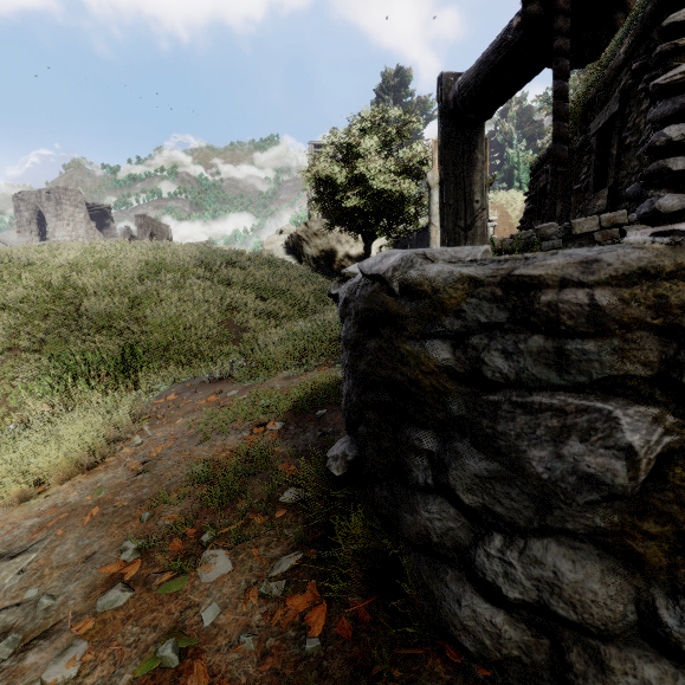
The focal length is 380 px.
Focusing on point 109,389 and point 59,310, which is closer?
point 109,389

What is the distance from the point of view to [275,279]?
947 cm

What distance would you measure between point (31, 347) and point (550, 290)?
7.78m

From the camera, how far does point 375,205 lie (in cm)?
1513

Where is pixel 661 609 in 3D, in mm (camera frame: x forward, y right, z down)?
(635, 553, 462)

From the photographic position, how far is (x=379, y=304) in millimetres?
988

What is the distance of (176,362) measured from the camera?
5701mm

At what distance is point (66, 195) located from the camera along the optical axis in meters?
32.0

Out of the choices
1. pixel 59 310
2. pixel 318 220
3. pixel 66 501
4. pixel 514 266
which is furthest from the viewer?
pixel 318 220

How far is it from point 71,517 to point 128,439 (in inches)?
43.8

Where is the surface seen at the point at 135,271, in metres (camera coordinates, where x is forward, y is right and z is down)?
(7.11, -3.81, -1.31)

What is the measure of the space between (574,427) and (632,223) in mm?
3680

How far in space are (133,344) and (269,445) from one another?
4.76 meters

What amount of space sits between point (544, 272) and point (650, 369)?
225mm

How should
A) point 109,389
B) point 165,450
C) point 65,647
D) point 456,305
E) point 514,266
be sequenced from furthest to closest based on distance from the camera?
point 109,389, point 165,450, point 65,647, point 456,305, point 514,266

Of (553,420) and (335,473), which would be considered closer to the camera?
(553,420)

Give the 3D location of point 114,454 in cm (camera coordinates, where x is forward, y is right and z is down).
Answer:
(285, -169, 83)

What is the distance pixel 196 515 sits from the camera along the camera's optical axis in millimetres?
1732

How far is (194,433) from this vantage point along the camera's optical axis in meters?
2.84

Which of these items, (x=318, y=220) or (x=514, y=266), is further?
(x=318, y=220)

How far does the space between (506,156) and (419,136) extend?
816cm

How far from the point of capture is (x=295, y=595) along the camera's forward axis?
1154mm

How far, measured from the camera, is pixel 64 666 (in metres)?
1.13
